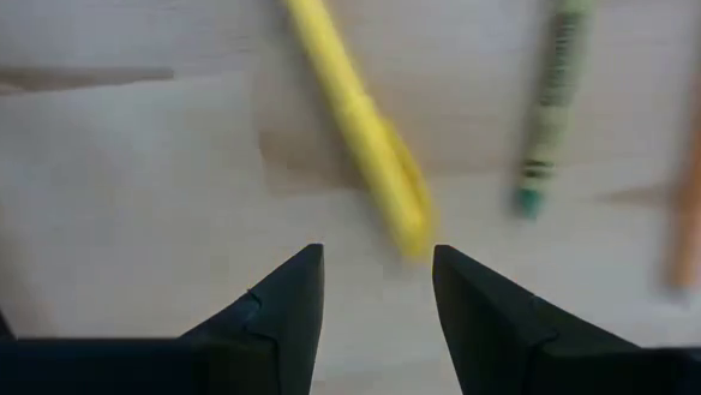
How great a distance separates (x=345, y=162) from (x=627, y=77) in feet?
0.348

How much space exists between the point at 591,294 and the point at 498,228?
0.208 ft

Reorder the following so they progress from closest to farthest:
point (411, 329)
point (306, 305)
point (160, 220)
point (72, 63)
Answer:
1. point (306, 305)
2. point (72, 63)
3. point (160, 220)
4. point (411, 329)

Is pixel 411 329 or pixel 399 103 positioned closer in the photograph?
pixel 399 103

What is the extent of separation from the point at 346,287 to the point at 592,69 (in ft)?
0.401

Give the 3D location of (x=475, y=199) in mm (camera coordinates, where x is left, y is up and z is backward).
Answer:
(-49, -1, -151)

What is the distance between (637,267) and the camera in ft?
0.576

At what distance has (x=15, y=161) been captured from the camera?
0.125 metres

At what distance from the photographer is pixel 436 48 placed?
5.00 inches

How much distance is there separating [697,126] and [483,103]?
9.0 centimetres

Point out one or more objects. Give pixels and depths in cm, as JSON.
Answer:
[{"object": "yellow pen", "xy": [357, 115], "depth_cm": 12.3}, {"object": "green crayon", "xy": [551, 97], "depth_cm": 13.8}]

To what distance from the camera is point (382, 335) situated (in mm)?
173

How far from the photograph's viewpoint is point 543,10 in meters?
0.126

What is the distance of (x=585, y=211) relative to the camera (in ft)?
0.525

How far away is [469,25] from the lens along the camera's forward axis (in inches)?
4.94

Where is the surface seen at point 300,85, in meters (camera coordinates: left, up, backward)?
(0.016, 0.036, -0.127)

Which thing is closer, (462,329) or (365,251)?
(462,329)

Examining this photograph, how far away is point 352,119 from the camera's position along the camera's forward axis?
0.123 metres
